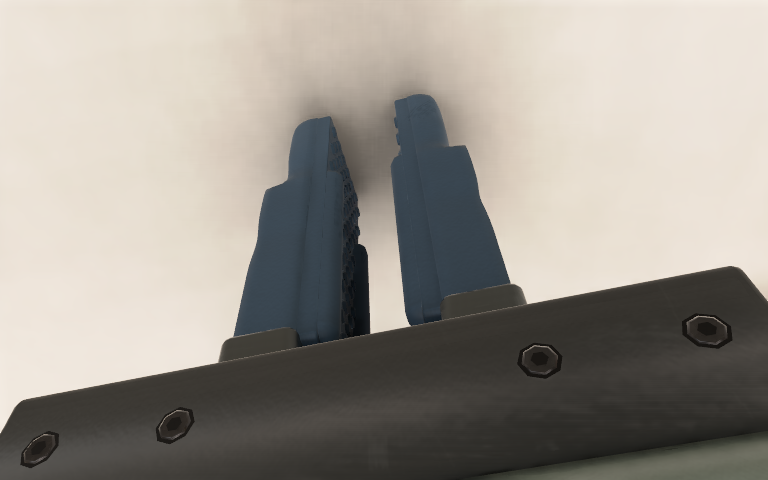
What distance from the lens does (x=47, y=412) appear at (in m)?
0.07

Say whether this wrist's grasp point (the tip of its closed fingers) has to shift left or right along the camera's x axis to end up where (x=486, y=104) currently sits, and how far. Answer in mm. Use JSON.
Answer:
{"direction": "right", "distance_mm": 29}

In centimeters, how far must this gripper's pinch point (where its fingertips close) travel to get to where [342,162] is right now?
1.3

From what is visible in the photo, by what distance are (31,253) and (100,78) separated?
67 mm

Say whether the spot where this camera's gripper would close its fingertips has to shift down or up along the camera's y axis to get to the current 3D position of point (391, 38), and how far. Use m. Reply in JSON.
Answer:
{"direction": "up", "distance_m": 0.024}

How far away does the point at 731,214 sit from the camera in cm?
17.1

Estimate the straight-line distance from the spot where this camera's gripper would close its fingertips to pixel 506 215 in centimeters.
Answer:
4.6

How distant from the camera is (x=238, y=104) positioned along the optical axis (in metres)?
0.14

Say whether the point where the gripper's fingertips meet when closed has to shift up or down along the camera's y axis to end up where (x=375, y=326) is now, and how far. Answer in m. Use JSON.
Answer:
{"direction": "down", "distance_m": 0.055}

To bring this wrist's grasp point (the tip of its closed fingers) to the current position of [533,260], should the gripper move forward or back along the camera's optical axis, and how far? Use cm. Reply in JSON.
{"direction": "forward", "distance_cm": 2.8}

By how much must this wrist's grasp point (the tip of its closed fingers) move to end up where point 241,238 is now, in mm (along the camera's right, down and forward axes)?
(-41, 24, 17)

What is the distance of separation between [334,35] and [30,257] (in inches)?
4.61

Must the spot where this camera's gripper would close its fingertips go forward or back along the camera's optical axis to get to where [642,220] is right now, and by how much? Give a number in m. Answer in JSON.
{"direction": "forward", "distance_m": 0.020}

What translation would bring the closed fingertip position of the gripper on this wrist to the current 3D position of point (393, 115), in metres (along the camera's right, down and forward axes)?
(0.005, -0.009, -0.007)

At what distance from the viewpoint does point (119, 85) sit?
0.14 metres

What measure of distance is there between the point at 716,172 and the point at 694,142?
0.01 meters

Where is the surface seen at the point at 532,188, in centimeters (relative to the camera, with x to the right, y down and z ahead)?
(4.3, -1.5, 16.2)

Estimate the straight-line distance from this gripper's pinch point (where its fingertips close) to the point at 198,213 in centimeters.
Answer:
5.5

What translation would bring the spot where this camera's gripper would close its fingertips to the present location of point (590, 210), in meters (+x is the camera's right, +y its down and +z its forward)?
(0.065, 0.015, 0.016)

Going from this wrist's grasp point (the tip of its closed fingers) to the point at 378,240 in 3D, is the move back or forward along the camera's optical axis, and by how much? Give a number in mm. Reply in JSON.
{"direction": "forward", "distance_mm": 20}
